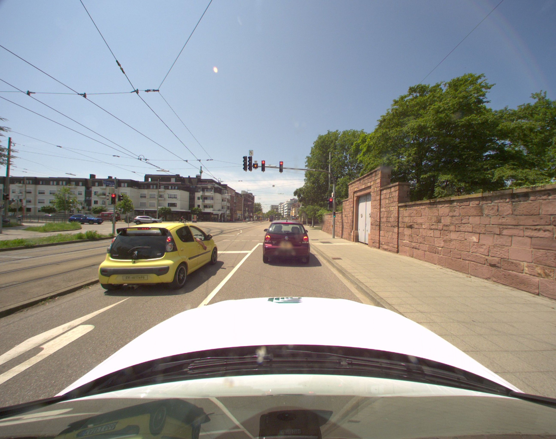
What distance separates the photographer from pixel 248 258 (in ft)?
25.2

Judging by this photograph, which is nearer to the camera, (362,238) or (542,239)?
(542,239)

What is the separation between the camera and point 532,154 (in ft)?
43.8

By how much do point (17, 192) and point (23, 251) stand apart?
89.6m

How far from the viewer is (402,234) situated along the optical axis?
26.4ft

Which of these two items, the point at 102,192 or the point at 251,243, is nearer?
the point at 251,243

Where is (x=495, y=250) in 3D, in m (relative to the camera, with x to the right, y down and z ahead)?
(4.64, 0.70, 4.52)

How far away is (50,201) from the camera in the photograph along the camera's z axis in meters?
63.7

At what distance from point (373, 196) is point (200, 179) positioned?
74.8m

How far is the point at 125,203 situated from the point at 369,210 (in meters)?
64.1

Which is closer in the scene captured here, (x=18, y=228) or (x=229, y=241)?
(x=229, y=241)

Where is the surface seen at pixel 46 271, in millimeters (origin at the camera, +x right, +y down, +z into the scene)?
(-6458, 1451, 5698)

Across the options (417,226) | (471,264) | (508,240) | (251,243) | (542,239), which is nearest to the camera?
(542,239)

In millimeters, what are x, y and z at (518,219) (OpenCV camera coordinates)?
(4620, 26, 4055)

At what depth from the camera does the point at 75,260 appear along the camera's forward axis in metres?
7.13

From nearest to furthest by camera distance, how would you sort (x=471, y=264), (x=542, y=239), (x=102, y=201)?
1. (x=542, y=239)
2. (x=471, y=264)
3. (x=102, y=201)

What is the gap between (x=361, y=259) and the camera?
7019 mm

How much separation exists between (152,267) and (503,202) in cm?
742

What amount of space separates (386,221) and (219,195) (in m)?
72.0

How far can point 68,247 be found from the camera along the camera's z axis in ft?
32.7

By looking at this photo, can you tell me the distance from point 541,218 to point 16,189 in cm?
10486

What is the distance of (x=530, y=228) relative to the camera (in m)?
3.86

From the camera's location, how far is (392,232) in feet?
28.5
